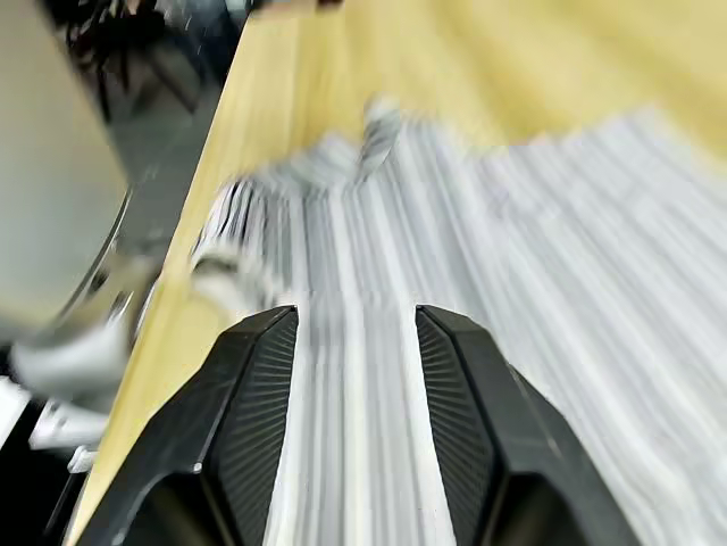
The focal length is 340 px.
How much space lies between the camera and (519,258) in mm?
247

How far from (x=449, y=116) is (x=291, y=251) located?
0.24 metres

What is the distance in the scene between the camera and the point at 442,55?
46.7 centimetres

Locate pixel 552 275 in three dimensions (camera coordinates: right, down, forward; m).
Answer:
(0.129, -0.012, 0.235)

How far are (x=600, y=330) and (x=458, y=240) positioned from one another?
0.11 m

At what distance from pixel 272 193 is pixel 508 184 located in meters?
0.21

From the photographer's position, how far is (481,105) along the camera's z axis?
37.8 cm

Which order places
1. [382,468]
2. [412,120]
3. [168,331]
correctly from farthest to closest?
[412,120]
[168,331]
[382,468]

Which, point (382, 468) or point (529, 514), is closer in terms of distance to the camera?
point (529, 514)

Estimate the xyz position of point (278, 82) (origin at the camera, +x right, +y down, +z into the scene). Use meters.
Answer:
(-0.117, -0.294, 0.482)

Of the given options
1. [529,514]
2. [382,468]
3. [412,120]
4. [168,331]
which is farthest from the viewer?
[412,120]

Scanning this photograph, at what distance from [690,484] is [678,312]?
0.328 feet

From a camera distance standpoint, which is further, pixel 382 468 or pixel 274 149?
pixel 274 149

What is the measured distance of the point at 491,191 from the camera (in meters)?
0.29

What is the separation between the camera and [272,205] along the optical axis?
315mm

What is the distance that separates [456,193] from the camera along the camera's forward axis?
0.969ft

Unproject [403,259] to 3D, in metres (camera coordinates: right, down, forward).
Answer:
(0.031, -0.025, 0.259)

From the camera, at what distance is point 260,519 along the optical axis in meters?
0.07

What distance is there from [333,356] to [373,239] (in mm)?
104

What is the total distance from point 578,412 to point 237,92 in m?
0.54

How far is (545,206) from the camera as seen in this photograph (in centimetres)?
27.4

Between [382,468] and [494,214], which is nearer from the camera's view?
[382,468]

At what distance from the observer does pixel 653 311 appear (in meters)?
0.21
